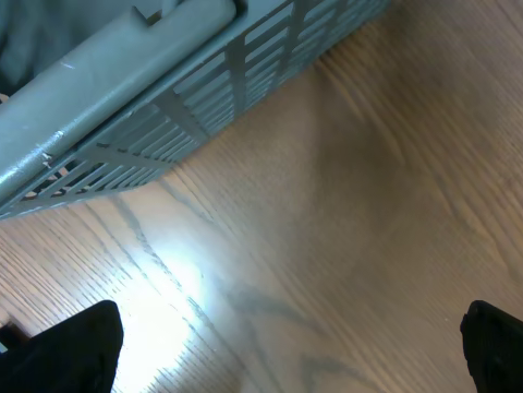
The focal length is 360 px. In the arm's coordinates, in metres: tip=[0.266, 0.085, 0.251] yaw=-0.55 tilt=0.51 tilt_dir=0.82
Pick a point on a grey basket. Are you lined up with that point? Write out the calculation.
Grey basket: at (181, 78)
Going straight down, the gripper lands at: (258, 241)
Error right in the picture ≈ -0.035 m
Error up in the picture ≈ 0.078 m
Picture right, in the arm's axes = (cos(yaw), sin(yaw)) = (cos(-0.55), sin(-0.55)) = (0.853, -0.523)
Picture up, in the arm's axes = (-sin(yaw), cos(yaw)) = (0.523, 0.853)
Move = error right * picture right + error up * picture up = -0.035 * (0.853, -0.523) + 0.078 * (0.523, 0.853) = (0.011, 0.085) m
Target = tip + move = (0.266, 0.085) + (0.011, 0.085) = (0.277, 0.170) m
Distance to move = sqrt(0.011^2 + 0.085^2) = 0.086 m
Lined up (within 0.02 m)? 0.086 >= 0.02, so no
